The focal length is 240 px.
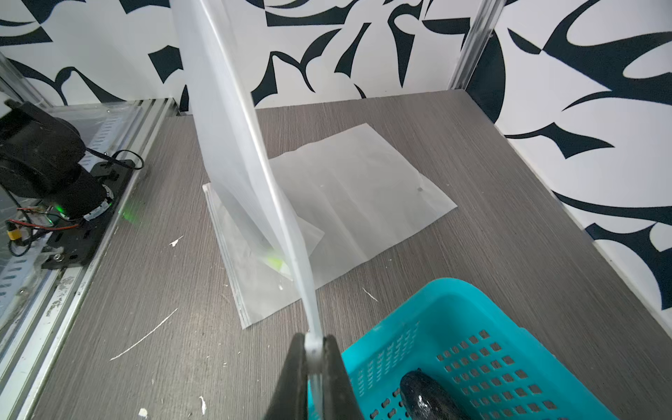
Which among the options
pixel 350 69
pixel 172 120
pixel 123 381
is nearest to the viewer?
pixel 123 381

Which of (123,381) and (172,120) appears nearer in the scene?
(123,381)

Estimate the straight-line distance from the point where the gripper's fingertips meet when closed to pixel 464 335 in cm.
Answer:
17.3

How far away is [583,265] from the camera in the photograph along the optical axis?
0.320 m

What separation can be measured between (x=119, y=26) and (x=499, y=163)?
765mm

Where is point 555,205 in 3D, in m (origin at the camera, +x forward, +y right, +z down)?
(0.375, 0.371, -0.009)

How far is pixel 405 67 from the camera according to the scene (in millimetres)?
580

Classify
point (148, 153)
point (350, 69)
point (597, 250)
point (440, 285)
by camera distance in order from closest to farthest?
point (440, 285), point (597, 250), point (148, 153), point (350, 69)

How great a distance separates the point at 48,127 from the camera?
0.961ft

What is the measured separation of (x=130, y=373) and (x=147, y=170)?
318 mm

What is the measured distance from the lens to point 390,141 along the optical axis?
466mm

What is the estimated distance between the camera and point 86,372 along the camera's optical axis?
0.860ft

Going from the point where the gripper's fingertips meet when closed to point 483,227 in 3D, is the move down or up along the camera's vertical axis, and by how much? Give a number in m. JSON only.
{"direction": "up", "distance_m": 0.028}

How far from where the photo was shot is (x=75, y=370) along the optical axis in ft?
0.864

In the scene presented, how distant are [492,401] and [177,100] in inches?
29.55

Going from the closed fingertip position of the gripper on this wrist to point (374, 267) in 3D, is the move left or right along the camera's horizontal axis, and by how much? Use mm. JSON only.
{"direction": "right", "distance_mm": 69}

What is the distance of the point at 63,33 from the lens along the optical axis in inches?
18.01

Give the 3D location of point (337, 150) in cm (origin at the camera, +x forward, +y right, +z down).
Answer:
(45.2, 2.7, -10.9)

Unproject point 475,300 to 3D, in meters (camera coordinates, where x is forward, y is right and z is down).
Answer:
(0.190, 0.123, 0.067)

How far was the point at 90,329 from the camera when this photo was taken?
0.941 ft

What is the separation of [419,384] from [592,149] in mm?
417

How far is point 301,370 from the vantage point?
76mm

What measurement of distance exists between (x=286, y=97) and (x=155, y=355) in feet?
1.810

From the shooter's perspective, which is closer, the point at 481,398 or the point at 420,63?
the point at 481,398

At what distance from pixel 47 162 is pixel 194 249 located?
0.197 metres

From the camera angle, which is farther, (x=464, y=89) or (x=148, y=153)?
(x=464, y=89)

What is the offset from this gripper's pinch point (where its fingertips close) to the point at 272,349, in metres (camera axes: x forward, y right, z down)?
(0.175, -0.060, 0.097)
